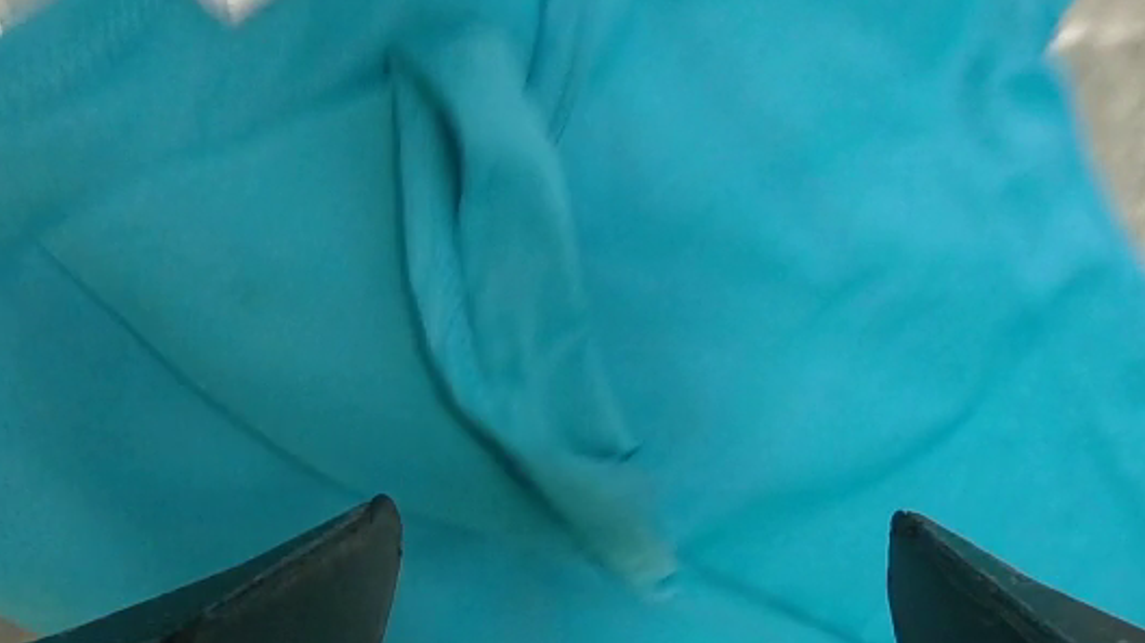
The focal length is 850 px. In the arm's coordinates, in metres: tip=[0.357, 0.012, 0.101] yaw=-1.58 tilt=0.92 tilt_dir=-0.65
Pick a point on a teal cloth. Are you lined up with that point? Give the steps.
Teal cloth: pixel (665, 241)
Going straight down, the gripper lands at: (442, 442)
Error right in the image ≈ 0.069 m
Error up in the image ≈ 0.053 m
Image right, in the arm's axes = (cos(yaw), sin(yaw)) = (cos(-1.58), sin(-1.58)) = (-0.009, -1.000)
Image up, in the arm's axes = (-sin(yaw), cos(yaw)) = (1.000, -0.009)
Move = error right × image right + error up × image up = 0.069 × (-0.009, -1.000) + 0.053 × (1.000, -0.009) = (0.052, -0.069) m
Goal = tip + move = (0.357, 0.012) + (0.052, -0.069) = (0.409, -0.057) m
Length of the move = √(0.052² + (-0.069)²) = 0.086 m
Lined up (within 0.02 m)? 0.086 ≥ 0.02, so no
